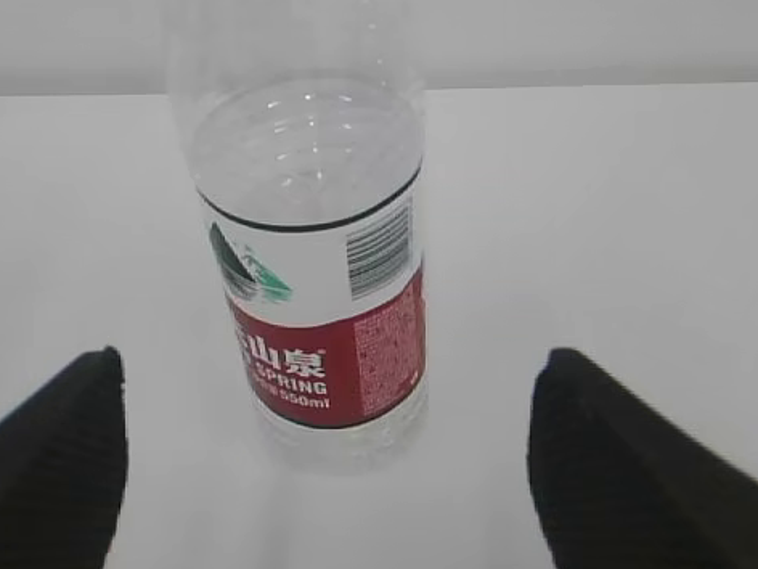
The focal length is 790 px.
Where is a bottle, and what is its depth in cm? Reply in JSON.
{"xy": [296, 90], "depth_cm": 17.8}
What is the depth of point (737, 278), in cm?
32.5
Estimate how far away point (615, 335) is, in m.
0.31
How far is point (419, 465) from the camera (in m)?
0.28
